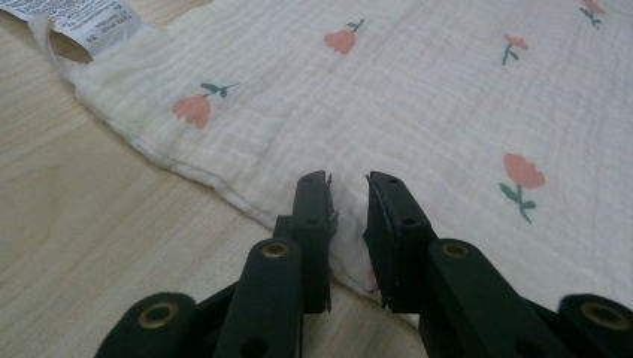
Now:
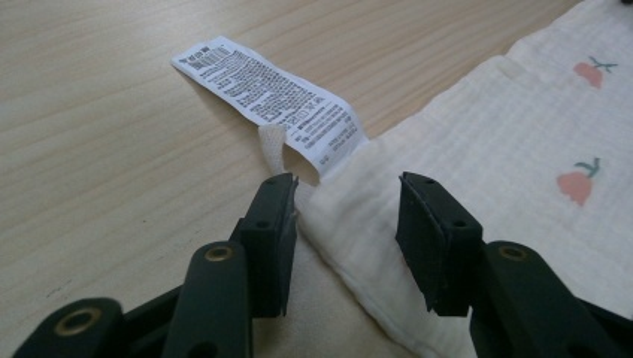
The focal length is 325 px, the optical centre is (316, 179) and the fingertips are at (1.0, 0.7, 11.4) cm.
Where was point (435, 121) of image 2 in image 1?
[220, 9]
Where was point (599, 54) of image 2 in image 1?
out of view
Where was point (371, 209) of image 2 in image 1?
[146, 76]
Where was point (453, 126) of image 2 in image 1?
[237, 11]
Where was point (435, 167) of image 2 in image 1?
[213, 42]
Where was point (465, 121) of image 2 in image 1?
[249, 6]
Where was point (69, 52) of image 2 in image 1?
out of view
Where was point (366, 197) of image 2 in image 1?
[141, 67]
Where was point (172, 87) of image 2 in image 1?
out of view
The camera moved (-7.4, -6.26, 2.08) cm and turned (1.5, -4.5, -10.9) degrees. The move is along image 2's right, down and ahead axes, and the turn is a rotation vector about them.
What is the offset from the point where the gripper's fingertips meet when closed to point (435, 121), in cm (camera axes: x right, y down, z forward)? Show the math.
Same point in image 1: (220, 9)
Lens distortion: small
Corrected for the turn = (220, 9) rotated by (-1.5, 4.5, 10.9) degrees = (280, 10)
Shift in x = 280 - 435 = -155 px
Pixels from centre = 280 - 316 = -36 px
Depth = (focal length * move right - pixels from centre * move ahead) / shift = (325 * (-7.4) - (-36) * 2.08) / (-155) = (-2405 - (-74.88)) / (-155) = -2330.12 / (-155) = 15.0 cm
Right of the camera = (x - centre x) * depth / focal length = (435 - 316) * 15.0 / 325 = 5.5 cm
Down from the camera = (y - centre y) * depth / focal length = (121 - 179) * 15.0 / 325 = -2.7 cm
Offset = (right, down, depth) - fingertips = (5.5, -2.7, 15.0) - (1.0, 0.7, 11.4) = (4.5, -3.4, 3.6) cm
Between the fingers? no
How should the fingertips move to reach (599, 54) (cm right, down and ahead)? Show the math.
Same point in image 1: out of view, so can't triangulate
Estimated depth ~ 19.2 cm
Right of the camera ~ 16.9 cm
Down from the camera ~ -7.5 cm
Offset = (right, down, depth) - fingertips = (16.9, -7.5, 19.2) - (1.0, 0.7, 11.4) = (15.9, -8.2, 7.8) cm
Between the fingers? no
